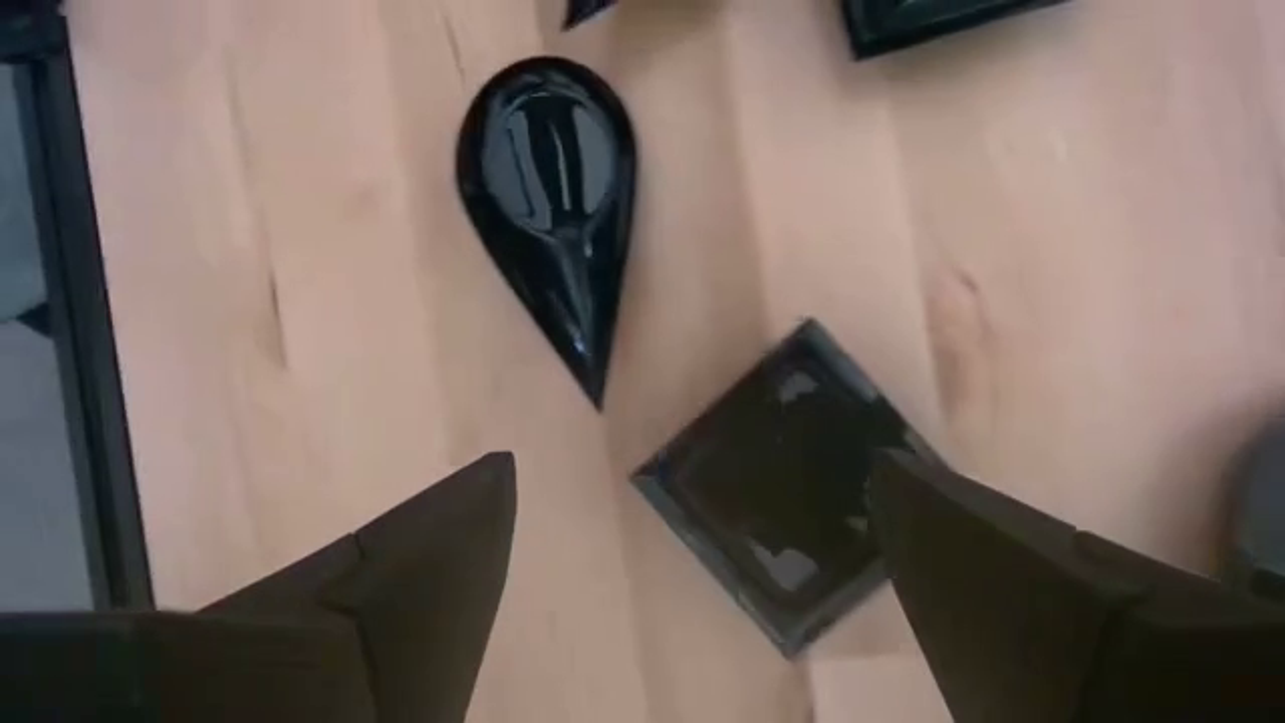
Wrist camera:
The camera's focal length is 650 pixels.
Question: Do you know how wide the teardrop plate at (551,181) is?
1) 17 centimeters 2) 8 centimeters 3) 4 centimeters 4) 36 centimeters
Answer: 3) 4 centimeters

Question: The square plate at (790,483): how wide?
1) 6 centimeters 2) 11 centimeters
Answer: 1) 6 centimeters

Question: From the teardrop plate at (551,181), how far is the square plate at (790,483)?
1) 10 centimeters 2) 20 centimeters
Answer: 1) 10 centimeters

